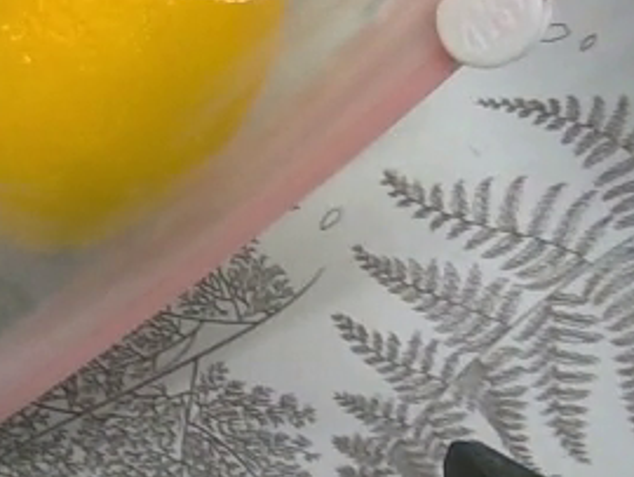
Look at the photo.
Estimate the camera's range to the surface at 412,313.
About 9.4 inches.
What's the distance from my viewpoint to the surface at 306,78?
About 6.2 inches.
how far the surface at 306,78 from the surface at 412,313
About 3.8 inches.
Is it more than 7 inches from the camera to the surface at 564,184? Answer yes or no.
Yes.
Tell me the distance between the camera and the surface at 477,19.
About 5.8 inches.
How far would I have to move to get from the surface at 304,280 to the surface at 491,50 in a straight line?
About 4.0 inches.
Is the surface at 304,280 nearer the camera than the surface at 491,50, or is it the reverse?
The surface at 491,50.
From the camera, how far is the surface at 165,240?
About 6.8 inches.
